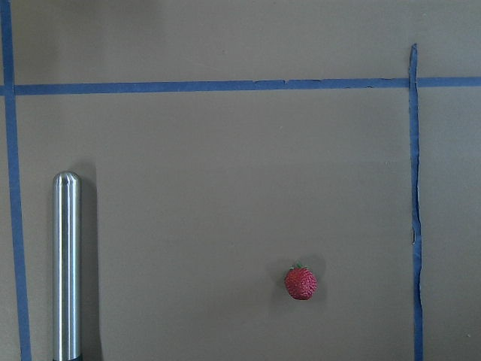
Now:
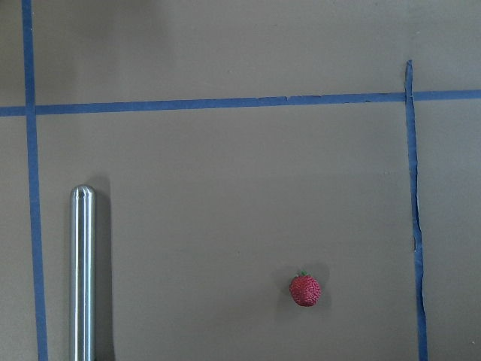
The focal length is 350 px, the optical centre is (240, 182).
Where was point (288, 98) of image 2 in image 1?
[287, 81]
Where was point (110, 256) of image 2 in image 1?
[97, 246]
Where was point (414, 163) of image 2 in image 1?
[416, 153]
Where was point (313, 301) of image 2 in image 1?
[308, 295]
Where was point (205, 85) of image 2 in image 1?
[198, 66]
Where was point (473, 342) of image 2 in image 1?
[469, 336]
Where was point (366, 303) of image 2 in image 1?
[362, 296]
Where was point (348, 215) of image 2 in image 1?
[346, 206]
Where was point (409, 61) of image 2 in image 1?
[414, 45]
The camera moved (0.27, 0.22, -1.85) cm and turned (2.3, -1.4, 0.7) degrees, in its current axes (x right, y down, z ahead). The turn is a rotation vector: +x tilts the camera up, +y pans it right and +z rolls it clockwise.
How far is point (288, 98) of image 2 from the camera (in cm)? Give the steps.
Match in image 1: (287, 81)
Lens distortion: small
Without the rotation = (287, 81) rotated by (-2.3, 1.4, -0.7) degrees = (294, 95)
Shift in x = 294 − 288 = 6 px, too small to triangulate
Estimated depth ≈ 37.2 cm
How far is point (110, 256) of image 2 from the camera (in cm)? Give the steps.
Match in image 1: (97, 246)
Lens distortion: small
Without the rotation = (97, 246) rotated by (-2.3, 1.4, -0.7) degrees = (107, 262)
Shift in y = 262 − 256 = 6 px, too small to triangulate
Estimated depth ≈ 35.9 cm
